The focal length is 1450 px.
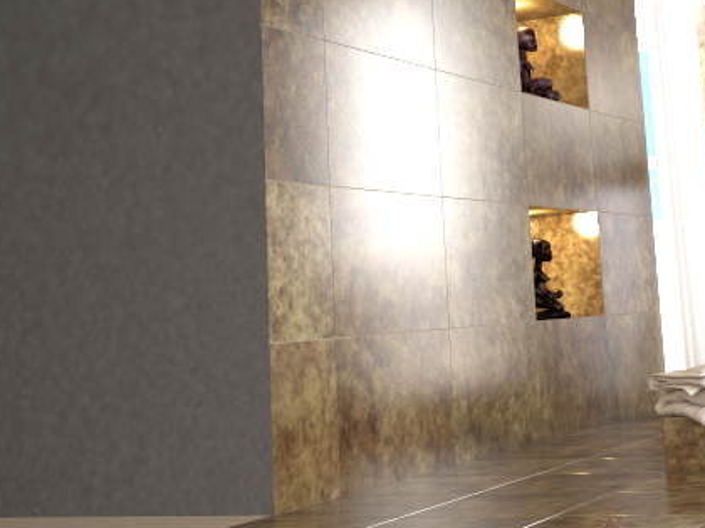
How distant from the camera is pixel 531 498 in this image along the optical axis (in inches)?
126

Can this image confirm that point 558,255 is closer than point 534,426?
No

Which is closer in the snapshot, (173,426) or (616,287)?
(173,426)

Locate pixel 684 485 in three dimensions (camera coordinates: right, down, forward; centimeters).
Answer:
(72, 47, 320)

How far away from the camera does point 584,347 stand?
191 inches

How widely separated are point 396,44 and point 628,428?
1621 millimetres

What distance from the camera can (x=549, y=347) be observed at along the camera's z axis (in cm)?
461

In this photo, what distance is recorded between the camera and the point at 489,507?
311 centimetres

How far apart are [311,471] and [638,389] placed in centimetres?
216

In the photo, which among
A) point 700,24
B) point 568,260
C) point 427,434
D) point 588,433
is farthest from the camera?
point 700,24

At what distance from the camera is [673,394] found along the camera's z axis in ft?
11.5

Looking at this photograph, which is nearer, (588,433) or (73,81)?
(73,81)

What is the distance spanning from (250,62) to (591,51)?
212 cm

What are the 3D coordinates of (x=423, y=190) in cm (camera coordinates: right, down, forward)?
(19, -20, 396)

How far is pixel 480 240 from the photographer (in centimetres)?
424

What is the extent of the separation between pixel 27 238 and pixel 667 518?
172 cm

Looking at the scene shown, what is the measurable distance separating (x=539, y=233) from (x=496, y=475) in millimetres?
1613

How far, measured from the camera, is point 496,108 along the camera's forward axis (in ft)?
14.4

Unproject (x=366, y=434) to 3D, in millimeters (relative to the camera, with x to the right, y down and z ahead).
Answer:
(41, 399, 3628)

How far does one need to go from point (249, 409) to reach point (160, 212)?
0.50 meters

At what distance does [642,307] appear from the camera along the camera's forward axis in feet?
17.6

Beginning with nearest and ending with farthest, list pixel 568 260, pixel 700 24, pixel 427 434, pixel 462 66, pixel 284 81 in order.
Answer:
pixel 284 81 < pixel 427 434 < pixel 462 66 < pixel 568 260 < pixel 700 24

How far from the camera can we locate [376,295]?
371 centimetres
